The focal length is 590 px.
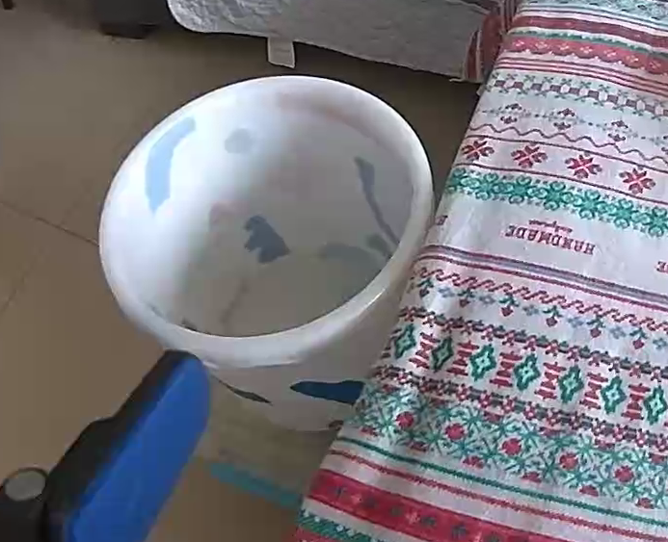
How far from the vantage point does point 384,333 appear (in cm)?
29.2

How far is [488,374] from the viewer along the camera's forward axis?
0.23m

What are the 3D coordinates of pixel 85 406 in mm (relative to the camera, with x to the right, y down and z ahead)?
(-284, 157, 617)

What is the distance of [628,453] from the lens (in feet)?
0.64

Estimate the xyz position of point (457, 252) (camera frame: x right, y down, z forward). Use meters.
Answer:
(0.055, -0.008, 0.262)

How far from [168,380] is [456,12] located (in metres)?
0.62

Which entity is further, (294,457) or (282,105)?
(294,457)

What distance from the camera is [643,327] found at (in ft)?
0.72

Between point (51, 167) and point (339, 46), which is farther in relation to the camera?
point (51, 167)

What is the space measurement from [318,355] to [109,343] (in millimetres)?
458

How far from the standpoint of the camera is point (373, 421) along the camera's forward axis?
9.02 inches

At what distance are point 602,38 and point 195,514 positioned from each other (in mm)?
537

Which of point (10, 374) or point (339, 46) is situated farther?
point (339, 46)

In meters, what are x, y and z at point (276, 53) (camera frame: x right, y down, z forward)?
(-0.092, -0.312, 0.822)

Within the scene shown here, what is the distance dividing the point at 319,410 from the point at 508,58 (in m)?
0.25

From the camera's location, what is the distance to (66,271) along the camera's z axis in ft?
2.37

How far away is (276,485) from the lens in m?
0.42

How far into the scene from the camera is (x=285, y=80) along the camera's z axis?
0.36m

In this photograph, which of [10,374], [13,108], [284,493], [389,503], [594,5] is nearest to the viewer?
[389,503]

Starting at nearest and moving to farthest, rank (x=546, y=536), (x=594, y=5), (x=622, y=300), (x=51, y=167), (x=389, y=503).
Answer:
1. (x=546, y=536)
2. (x=389, y=503)
3. (x=622, y=300)
4. (x=594, y=5)
5. (x=51, y=167)

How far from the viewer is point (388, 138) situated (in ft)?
1.06

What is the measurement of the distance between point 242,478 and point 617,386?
11.84 inches

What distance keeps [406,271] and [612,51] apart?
0.19m
